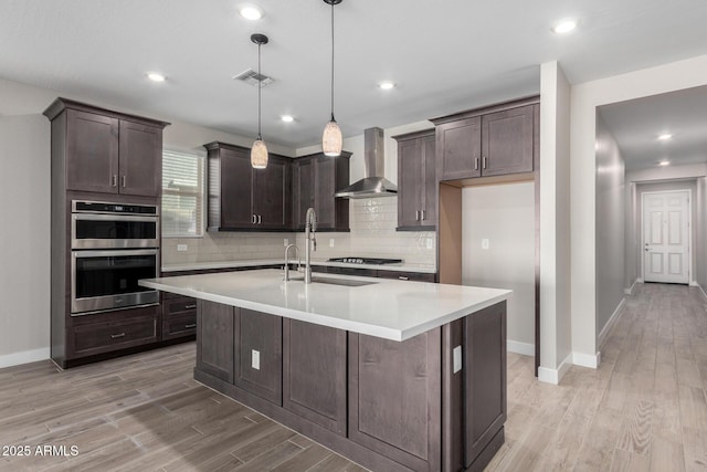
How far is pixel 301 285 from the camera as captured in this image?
2654 mm

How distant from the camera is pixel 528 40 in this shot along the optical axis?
113 inches

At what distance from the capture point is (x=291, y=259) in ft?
20.1

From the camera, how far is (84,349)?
3.62 meters

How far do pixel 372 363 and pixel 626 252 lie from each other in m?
8.24

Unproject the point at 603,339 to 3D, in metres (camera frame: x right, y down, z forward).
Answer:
(2.91, 1.21, 4.50)

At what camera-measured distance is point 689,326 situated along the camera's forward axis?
5.13 m

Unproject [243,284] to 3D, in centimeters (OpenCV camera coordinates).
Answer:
(-76, 33, 266)

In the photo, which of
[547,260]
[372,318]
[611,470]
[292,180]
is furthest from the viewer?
[292,180]

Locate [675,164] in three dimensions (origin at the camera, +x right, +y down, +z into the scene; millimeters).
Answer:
(6430, -1434, 7730)

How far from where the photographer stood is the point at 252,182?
17.5 feet

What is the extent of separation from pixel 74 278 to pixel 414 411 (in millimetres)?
3343

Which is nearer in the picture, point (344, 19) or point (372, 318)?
point (372, 318)

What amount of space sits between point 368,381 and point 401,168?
122 inches

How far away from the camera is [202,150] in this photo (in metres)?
5.14

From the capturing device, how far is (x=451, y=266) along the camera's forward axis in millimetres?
4305

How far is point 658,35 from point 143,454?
14.1ft

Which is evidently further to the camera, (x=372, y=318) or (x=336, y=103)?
(x=336, y=103)

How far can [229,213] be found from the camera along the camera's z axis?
5.08 metres

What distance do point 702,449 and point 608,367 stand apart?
1.45 meters

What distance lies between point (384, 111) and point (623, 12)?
2479 mm

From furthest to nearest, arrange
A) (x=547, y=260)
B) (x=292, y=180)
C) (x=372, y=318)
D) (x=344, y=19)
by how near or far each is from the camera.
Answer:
(x=292, y=180), (x=547, y=260), (x=344, y=19), (x=372, y=318)

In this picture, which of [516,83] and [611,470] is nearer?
[611,470]
